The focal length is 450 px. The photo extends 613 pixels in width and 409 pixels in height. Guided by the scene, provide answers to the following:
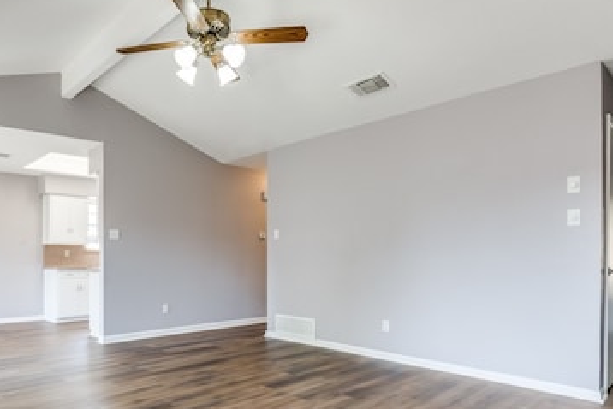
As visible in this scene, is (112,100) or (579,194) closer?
(579,194)

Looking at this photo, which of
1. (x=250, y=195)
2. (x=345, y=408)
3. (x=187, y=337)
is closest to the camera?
(x=345, y=408)

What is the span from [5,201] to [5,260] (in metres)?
0.95

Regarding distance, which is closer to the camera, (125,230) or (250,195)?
(125,230)

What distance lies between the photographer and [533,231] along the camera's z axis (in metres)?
3.85

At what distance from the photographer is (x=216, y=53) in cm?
297

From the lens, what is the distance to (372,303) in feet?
15.4

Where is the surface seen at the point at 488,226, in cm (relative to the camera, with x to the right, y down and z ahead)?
(149, 22, 406)

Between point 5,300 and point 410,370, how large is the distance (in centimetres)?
604

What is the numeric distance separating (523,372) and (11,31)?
487 centimetres

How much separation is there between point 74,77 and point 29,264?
375cm

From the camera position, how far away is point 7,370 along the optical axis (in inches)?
140

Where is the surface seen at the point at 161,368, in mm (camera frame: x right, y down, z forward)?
(-1346, 1524, 3823)

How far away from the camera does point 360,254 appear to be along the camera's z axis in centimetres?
485

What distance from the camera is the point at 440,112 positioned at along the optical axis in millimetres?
4439

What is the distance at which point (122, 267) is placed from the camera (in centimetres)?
511

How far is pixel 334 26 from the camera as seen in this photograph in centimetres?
366

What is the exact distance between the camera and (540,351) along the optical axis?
12.1 feet

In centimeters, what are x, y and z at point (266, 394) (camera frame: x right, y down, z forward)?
(-31, 144, 322)

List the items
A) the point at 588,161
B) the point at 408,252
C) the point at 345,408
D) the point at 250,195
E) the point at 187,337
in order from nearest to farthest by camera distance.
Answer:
1. the point at 345,408
2. the point at 588,161
3. the point at 408,252
4. the point at 187,337
5. the point at 250,195

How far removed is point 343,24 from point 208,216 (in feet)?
11.2

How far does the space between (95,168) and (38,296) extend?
9.60 feet
